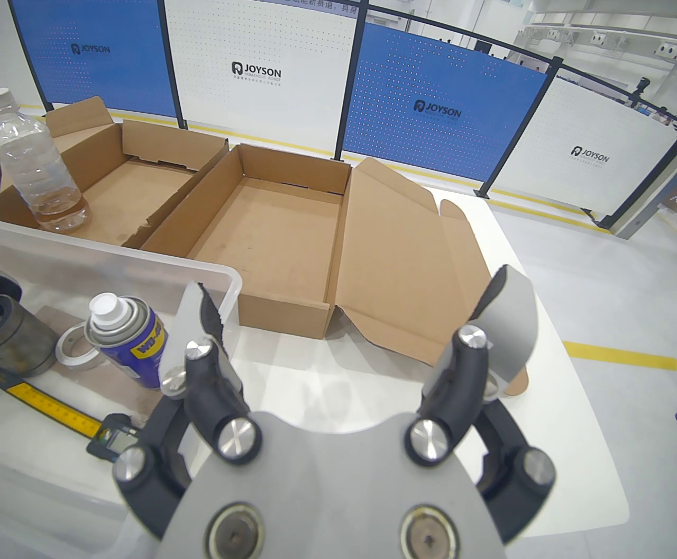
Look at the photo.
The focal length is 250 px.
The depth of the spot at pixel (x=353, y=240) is 13 in.
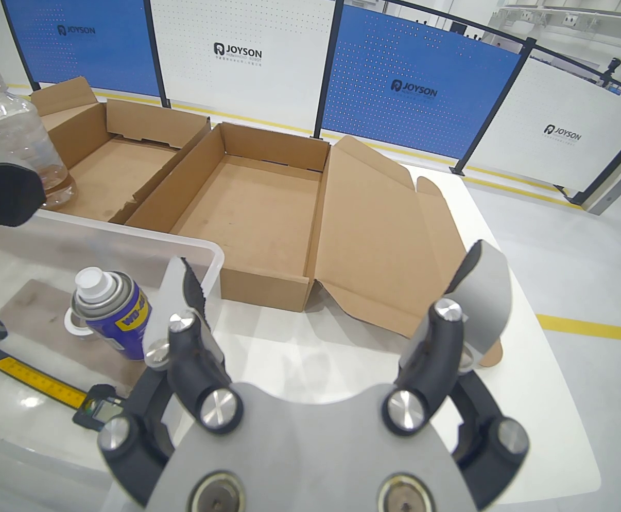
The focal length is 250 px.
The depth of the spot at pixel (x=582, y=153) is 80 in.
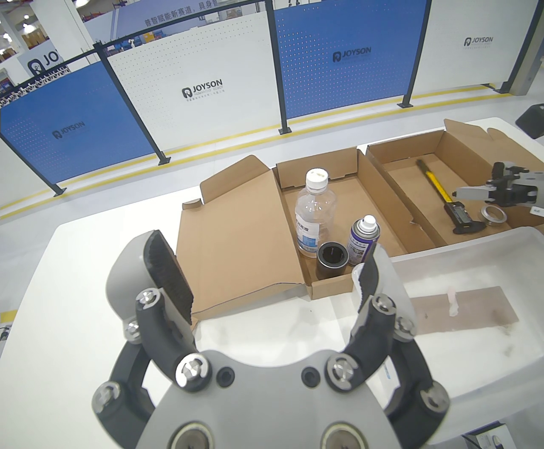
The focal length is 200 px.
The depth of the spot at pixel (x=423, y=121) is 79 in.
